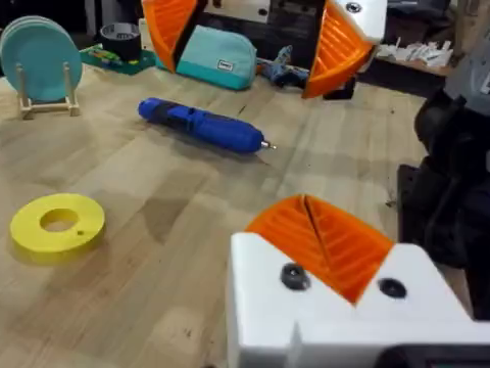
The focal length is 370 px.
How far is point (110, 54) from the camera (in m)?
0.777
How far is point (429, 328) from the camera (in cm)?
8.6
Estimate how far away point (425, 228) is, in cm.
43.8
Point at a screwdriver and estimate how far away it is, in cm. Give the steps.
Location: (217, 129)
Edge pixels: (138, 106), (273, 146)
Apparent size = √((273 − 138)² + (146 − 106)²) = 141 px
Actual size ≈ 22.3 cm
Depth = focal length × actual size / apparent size = 370 × 22.3 / 141 = 58.5 cm
